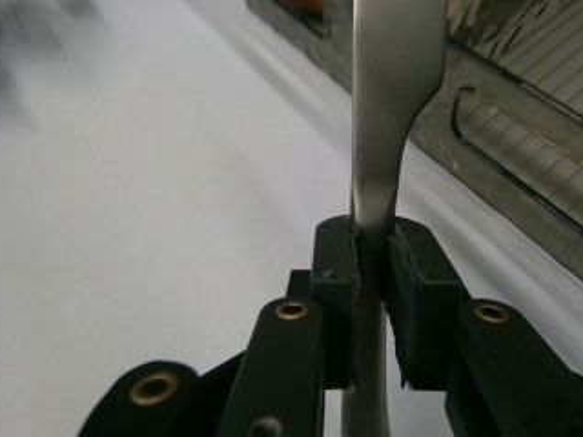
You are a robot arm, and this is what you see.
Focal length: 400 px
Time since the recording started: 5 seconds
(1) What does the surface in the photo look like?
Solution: It is a plain, smooth, whitish surface.
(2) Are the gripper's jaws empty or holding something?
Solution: Holding something
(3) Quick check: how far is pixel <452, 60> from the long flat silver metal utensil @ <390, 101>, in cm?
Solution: About 7.5 centimeters apart.
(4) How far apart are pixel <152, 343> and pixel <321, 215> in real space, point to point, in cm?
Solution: They're about 10.2 centimeters apart.
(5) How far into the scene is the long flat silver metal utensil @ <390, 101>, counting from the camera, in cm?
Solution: Maybe 8.7 centimeters.
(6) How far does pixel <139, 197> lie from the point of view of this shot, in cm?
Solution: 23.9 centimeters.
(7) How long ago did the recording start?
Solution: The recording started 5 seconds ago.
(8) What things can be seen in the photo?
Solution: A black gripper, a silver metal utensil and part of a greyish rack or tray with slots are in view.
